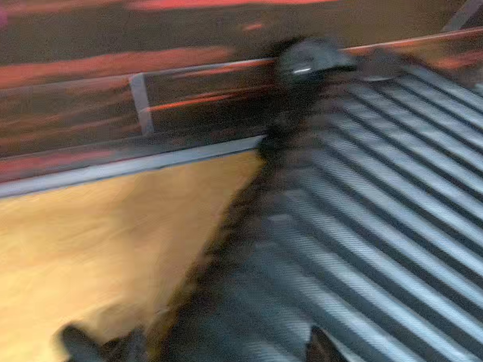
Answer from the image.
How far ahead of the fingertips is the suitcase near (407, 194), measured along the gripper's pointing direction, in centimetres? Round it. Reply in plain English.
Moving straight along its axis, the tool tip reaches the level of the suitcase near (407, 194) after 11 cm.
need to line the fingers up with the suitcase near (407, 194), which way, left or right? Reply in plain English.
In the photo, the suitcase near (407, 194) is found to the right of the gripper.
